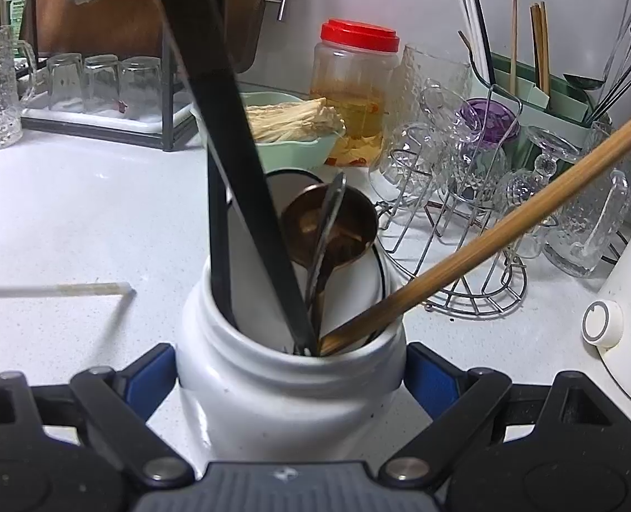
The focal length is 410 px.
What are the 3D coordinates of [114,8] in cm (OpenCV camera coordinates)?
(-25.9, -32.7, 42.0)

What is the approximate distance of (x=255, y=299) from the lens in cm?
10.6

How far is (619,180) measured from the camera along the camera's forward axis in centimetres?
29.5

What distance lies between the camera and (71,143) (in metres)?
0.42

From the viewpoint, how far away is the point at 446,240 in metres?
0.39

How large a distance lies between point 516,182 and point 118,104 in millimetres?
463

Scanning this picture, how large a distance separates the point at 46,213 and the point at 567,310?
0.49m

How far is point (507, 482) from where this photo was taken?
51mm

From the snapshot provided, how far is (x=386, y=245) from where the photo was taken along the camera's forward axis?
1.190 feet

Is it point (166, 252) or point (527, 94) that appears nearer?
point (166, 252)

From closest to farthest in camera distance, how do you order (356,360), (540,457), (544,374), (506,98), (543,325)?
1. (540,457)
2. (356,360)
3. (544,374)
4. (543,325)
5. (506,98)

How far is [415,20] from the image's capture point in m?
0.44

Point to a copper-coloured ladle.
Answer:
(329, 230)

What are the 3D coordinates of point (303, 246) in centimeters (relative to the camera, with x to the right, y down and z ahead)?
(-0.3, -0.2, 10.3)

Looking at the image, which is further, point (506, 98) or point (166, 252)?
point (506, 98)

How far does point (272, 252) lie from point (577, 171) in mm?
65

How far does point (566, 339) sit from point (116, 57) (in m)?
0.60

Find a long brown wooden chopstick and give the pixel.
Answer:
[531,219]

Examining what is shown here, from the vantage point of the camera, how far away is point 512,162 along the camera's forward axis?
12.95 inches
